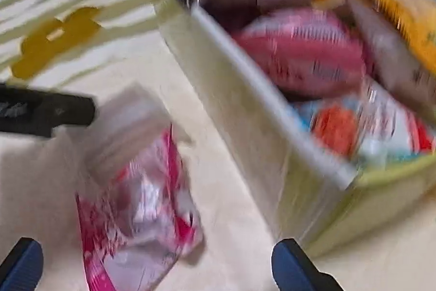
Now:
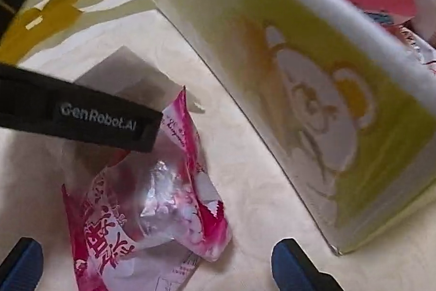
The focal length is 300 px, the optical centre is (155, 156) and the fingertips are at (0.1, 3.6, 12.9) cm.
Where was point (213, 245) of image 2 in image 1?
[183, 246]
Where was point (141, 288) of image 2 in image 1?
[131, 274]
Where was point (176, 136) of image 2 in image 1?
[162, 162]
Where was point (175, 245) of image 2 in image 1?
[157, 243]
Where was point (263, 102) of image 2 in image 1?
[235, 141]
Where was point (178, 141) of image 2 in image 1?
[163, 166]
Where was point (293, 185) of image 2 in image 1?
[257, 206]
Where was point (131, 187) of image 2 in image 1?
[126, 199]
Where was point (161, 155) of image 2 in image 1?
[148, 176]
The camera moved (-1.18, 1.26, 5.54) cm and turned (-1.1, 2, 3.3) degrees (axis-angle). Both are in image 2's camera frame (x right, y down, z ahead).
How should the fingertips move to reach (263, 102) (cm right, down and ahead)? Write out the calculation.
In image 1: (235, 141)
Lens distortion: too large to triangulate
Depth by eye ≈ 16.5 cm
Right of the camera ≈ 6.3 cm
Down from the camera ≈ -3.1 cm
Offset = (right, down, depth) - fingertips = (6.3, -3.1, 16.5) - (0.1, 3.6, 12.9) = (6.2, -6.7, 3.6) cm
If I closed now, would that point be between the fingertips? no
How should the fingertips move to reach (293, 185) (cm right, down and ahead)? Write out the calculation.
In image 1: (257, 206)
Lens distortion: too large to triangulate
Depth by eye ≈ 17.9 cm
Right of the camera ≈ 8.9 cm
Down from the camera ≈ 1.8 cm
Offset = (right, down, depth) - fingertips = (8.9, 1.8, 17.9) - (0.1, 3.6, 12.9) = (8.8, -1.8, 5.0) cm
If I closed now, would that point be between the fingertips? no
